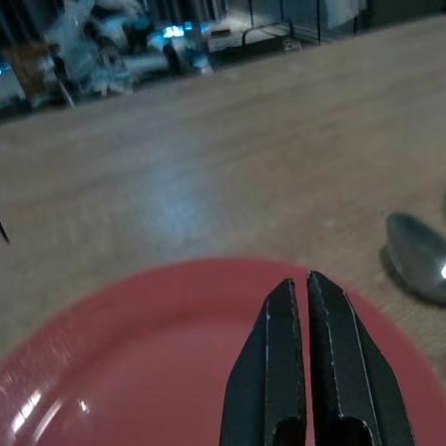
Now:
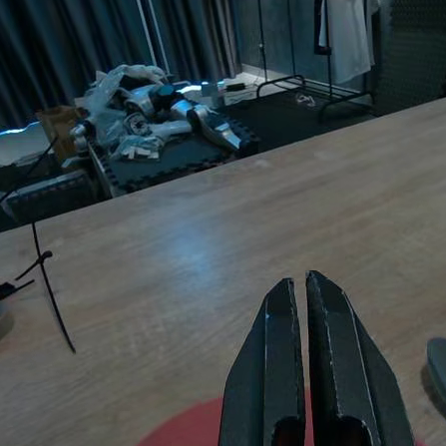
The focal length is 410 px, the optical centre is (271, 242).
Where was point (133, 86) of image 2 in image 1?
[105, 18]
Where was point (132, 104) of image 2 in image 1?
[105, 38]
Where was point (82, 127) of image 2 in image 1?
[51, 63]
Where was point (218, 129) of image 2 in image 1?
[196, 65]
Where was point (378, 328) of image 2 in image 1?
[339, 214]
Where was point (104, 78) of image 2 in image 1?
[73, 8]
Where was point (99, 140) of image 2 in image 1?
[69, 75]
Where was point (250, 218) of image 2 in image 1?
[214, 122]
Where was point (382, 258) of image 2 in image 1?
[350, 154]
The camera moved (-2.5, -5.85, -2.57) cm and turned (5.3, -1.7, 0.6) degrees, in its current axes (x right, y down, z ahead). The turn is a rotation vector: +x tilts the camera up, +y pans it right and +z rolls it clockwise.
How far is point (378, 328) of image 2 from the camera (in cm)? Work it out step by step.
Same point in image 1: (339, 214)
Lens distortion: small
Without the rotation = (339, 214) rotated by (-5.3, 1.7, -0.6) degrees = (351, 251)
Parallax in y = 251 - 328 = -77 px
Pixels from centre = 251 - 242 = 9 px
Depth = (focal length * move down - pixels from centre * move ahead) / parallax = (410 * (-5.85) - 9 * (-2.57)) / (-77) = (-2398.5 - (-23.13)) / (-77) = -2375.37 / (-77) = 30.8 cm
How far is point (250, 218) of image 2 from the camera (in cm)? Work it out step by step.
Same point in image 1: (214, 122)
Lens distortion: small
Without the rotation = (214, 122) rotated by (-5.3, 1.7, -0.6) degrees = (226, 163)
Parallax in y = 163 - 218 = -55 px
Pixels from centre = 163 - 242 = -79 px
Depth = (focal length * move down - pixels from centre * move ahead) / parallax = (410 * (-5.85) - (-79) * (-2.57)) / (-55) = (-2398.5 - 203.03) / (-55) = -2601.53 / (-55) = 47.3 cm
